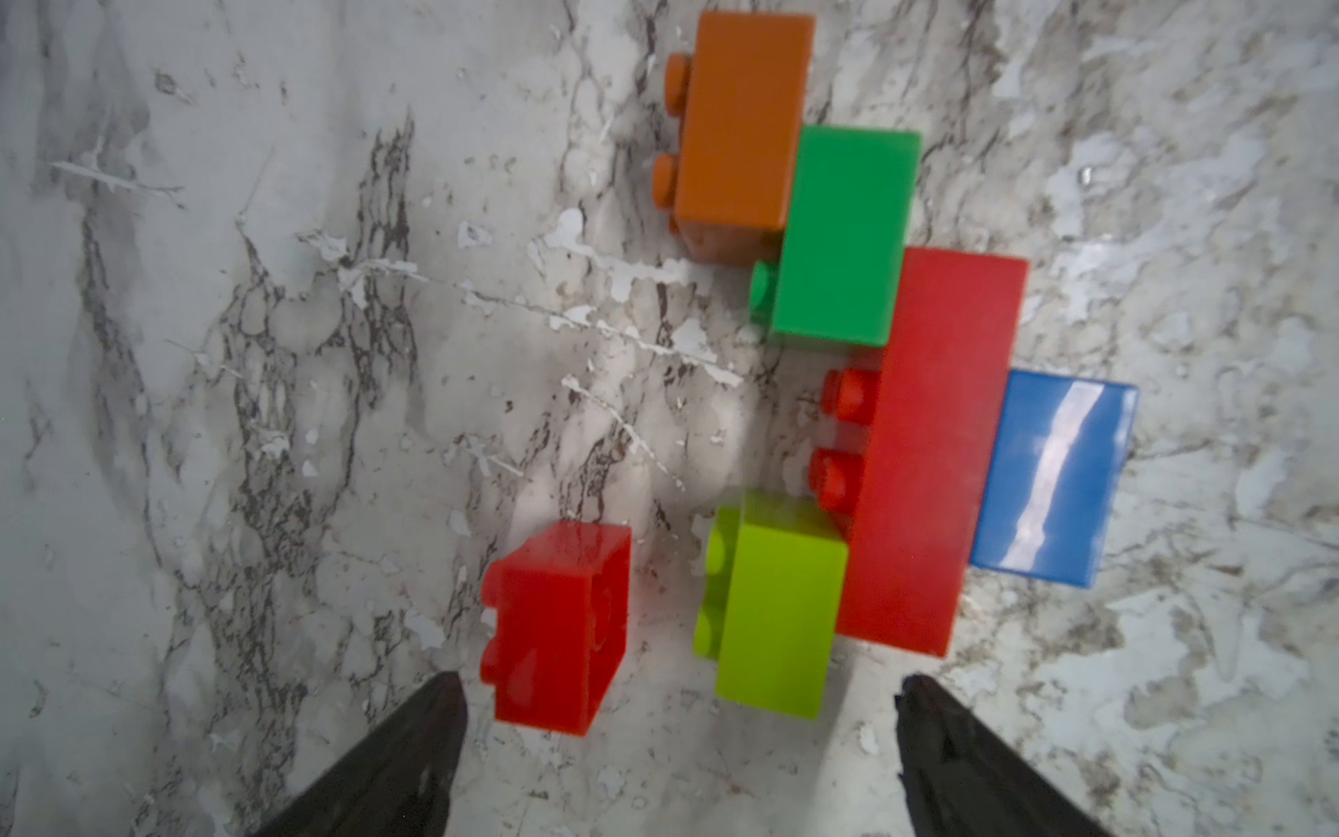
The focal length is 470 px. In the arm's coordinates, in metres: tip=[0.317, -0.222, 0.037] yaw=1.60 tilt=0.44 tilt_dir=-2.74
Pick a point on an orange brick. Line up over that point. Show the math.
Orange brick: at (732, 88)
Spot straight below the gripper: (692, 633)
Offset right in the image: about 0.011 m
Offset up in the image: about 0.103 m
Image right, in the arm's axes = (cos(yaw), sin(yaw)) = (cos(1.60), sin(1.60)) = (-0.029, 1.000)
Image up, in the arm's axes = (-sin(yaw), cos(yaw)) = (-1.000, -0.029)
Move = offset right * image right + offset up * image up = 0.011 * (-0.029, 1.000) + 0.103 * (-1.000, -0.029) = (-0.103, 0.008) m
New position = tip + move = (0.317, -0.222) + (-0.103, 0.008) = (0.214, -0.214) m
Distance to move = sqrt((-0.103)^2 + 0.008^2) = 0.103 m
Lined up before the move (within 0.02 m)? 0.103 >= 0.02, so no
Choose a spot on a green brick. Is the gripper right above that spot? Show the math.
Green brick: at (867, 216)
Spot straight below the gripper: (692, 633)
Offset right in the image: about 0.032 m
Offset up in the image: about 0.083 m
Image right, in the arm's axes = (cos(yaw), sin(yaw)) = (cos(1.60), sin(1.60)) = (-0.029, 1.000)
Image up, in the arm's axes = (-sin(yaw), cos(yaw)) = (-1.000, -0.029)
Move = offset right * image right + offset up * image up = 0.032 * (-0.029, 1.000) + 0.083 * (-1.000, -0.029) = (-0.084, 0.030) m
New position = tip + move = (0.317, -0.222) + (-0.084, 0.030) = (0.233, -0.192) m
Distance to move = sqrt((-0.084)^2 + 0.030^2) = 0.089 m
Lined up (within 0.02 m)? 0.089 >= 0.02, so no
